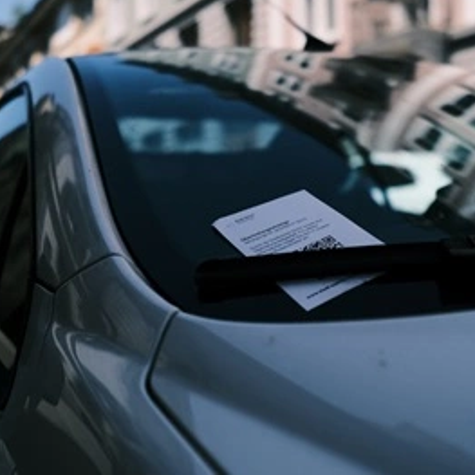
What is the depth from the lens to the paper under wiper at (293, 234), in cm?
112.8
